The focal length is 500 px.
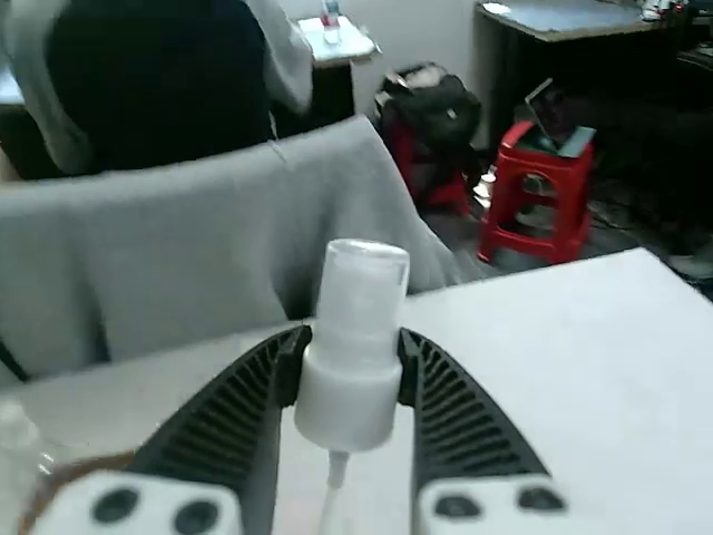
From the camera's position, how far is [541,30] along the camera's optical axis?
1.680 meters

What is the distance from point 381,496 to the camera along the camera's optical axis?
0.395m

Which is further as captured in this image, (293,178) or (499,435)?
(293,178)

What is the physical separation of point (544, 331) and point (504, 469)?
0.474 meters

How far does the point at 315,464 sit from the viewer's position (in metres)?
0.422

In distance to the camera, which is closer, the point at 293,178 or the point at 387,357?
the point at 387,357

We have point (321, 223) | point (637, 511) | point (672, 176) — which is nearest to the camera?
point (637, 511)

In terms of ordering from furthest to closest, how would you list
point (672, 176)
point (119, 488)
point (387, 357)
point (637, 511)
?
1. point (672, 176)
2. point (637, 511)
3. point (387, 357)
4. point (119, 488)

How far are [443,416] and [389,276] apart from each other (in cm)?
3.7

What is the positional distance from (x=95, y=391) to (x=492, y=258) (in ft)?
4.819

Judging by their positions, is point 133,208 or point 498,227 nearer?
point 133,208

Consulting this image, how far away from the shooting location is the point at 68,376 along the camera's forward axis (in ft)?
1.699

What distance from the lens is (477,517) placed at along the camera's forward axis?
0.234ft

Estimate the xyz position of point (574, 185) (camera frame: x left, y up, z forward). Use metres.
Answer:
(-0.628, 0.247, 1.512)

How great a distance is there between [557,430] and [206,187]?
0.376 m

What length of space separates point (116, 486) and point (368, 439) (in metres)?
0.064

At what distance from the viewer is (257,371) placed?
115 millimetres

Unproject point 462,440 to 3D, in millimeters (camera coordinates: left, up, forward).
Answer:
(-18, -31, 91)

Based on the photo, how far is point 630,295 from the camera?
1.859 feet

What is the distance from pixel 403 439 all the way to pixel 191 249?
0.265 meters

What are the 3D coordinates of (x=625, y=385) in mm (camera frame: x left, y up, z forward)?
(-243, -109, 470)

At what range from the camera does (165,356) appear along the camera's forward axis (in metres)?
0.534

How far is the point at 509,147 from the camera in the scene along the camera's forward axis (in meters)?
1.596
